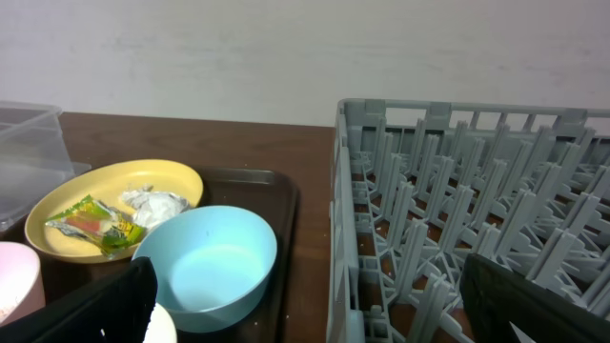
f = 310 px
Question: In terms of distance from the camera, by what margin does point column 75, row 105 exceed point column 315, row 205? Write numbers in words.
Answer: two hundred fifty-seven millimetres

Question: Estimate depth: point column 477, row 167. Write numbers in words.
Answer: four hundred twenty-one millimetres

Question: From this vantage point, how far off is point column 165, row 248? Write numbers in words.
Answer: two hundred eighty-four millimetres

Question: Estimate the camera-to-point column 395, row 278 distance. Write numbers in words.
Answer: two hundred seventy-four millimetres

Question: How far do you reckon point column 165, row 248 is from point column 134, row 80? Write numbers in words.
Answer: four hundred fifty-two millimetres

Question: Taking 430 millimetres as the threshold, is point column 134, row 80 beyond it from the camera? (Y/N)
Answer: Y

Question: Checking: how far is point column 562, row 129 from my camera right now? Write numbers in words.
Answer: four hundred thirty-nine millimetres

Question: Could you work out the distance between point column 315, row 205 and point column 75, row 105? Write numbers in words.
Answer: five hundred eighty-seven millimetres

